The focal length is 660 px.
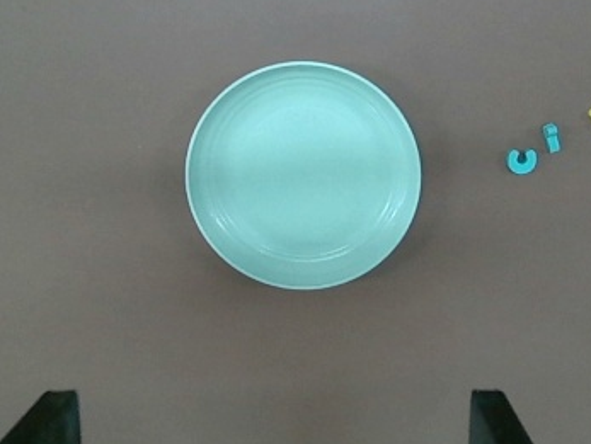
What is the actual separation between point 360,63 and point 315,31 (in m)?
0.05

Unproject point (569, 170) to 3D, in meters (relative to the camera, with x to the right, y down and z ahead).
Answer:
(0.241, -0.045, 0.569)

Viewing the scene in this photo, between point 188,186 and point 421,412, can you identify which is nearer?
point 188,186

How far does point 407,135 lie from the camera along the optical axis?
538 mm

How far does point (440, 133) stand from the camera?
1.847ft

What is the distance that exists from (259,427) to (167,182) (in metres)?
0.26

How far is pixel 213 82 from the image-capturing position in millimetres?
557

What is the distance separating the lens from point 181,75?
21.90 inches

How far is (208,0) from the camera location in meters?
0.54

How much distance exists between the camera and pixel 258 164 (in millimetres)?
573

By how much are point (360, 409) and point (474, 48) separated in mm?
353

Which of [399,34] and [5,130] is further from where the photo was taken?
[5,130]

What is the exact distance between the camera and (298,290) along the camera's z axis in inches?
23.00

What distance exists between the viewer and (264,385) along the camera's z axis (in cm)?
64.4

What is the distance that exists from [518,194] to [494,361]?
16.3 centimetres

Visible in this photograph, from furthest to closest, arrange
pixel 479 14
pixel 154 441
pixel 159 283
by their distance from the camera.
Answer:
pixel 154 441, pixel 159 283, pixel 479 14

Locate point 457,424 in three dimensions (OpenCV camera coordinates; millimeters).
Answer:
(156, 193, 650)

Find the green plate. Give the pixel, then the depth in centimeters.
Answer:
[304, 177], 57.5 centimeters
